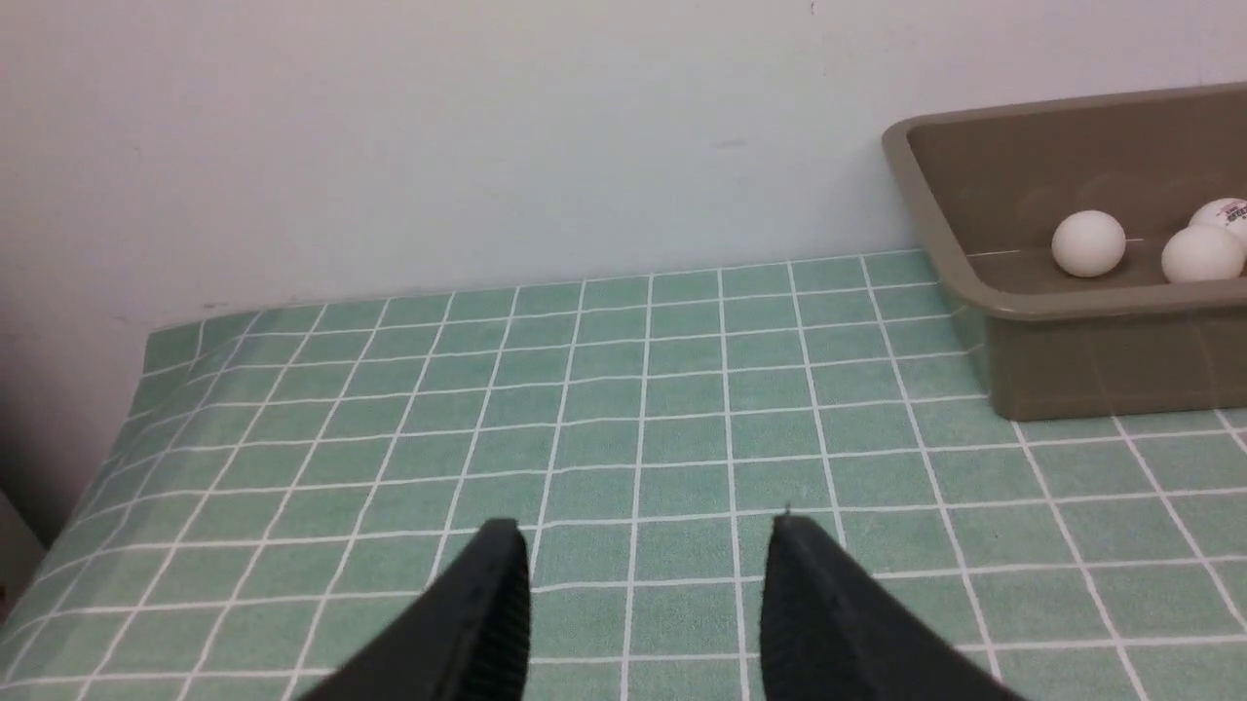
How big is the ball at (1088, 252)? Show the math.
Physical span: about 3.9 cm
Opposite edges: (1088, 210), (1088, 276)
Span in pixels = 276 - 210 = 66 px
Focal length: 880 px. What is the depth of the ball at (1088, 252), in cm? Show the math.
Depth = focal length * physical span / span in pixels = 880 * 3.9 / 66 = 52.0 cm
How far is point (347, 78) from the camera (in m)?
0.557
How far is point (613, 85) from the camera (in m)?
0.554
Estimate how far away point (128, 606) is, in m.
0.422
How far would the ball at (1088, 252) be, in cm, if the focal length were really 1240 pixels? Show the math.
Depth = focal length * physical span / span in pixels = 1240 * 3.9 / 66 = 73.3 cm
